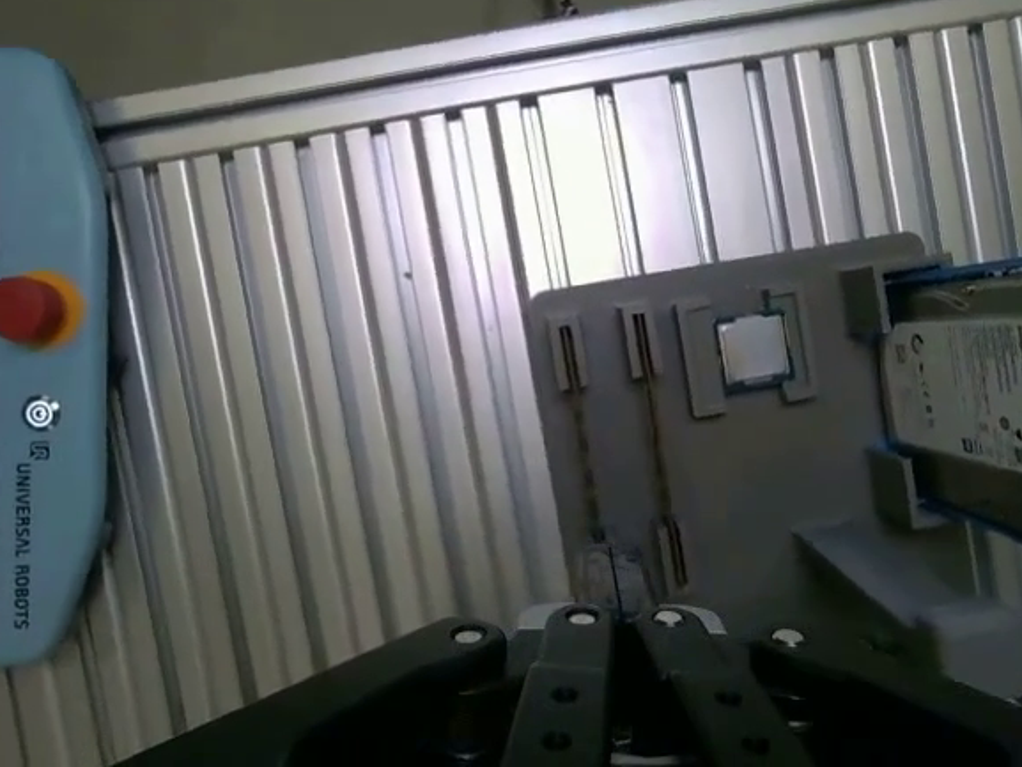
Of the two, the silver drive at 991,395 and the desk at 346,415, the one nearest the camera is the silver drive.
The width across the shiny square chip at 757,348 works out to 3 centimetres.
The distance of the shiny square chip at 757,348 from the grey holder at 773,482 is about 7 centimetres.
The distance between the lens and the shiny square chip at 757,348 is 34 centimetres.
